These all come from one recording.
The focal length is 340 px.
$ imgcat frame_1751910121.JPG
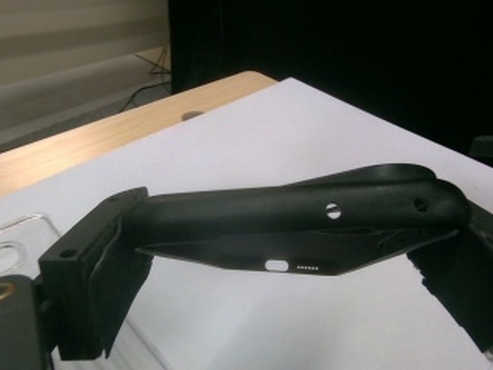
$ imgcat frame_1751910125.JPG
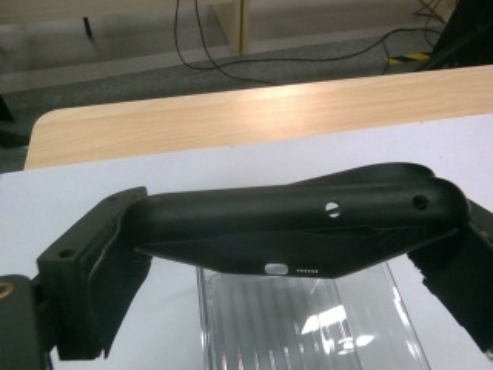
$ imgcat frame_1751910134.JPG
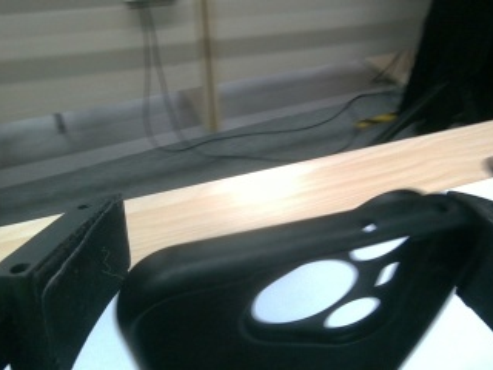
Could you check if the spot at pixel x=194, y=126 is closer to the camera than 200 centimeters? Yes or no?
yes
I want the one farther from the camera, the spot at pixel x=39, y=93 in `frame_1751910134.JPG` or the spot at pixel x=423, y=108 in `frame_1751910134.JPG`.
the spot at pixel x=423, y=108 in `frame_1751910134.JPG`
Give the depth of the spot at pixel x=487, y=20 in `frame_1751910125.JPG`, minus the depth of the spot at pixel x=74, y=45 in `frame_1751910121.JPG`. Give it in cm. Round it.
-23 centimeters
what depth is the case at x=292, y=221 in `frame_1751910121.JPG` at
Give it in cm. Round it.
8 centimeters
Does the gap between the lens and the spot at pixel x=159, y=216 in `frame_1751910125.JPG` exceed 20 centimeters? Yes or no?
no
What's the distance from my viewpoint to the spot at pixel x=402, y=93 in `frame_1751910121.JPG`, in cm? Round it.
105 centimeters
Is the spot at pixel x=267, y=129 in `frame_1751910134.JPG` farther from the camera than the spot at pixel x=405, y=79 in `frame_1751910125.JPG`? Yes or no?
yes
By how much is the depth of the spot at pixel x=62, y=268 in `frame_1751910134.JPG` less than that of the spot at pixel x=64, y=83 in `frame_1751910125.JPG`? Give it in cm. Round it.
136 centimeters
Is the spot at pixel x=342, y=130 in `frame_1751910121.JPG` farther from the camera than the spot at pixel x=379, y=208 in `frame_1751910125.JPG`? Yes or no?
yes
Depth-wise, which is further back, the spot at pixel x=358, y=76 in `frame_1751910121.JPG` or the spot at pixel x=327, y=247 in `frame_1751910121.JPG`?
the spot at pixel x=358, y=76 in `frame_1751910121.JPG`
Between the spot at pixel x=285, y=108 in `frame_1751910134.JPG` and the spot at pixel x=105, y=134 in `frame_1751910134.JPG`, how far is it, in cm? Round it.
91 centimeters
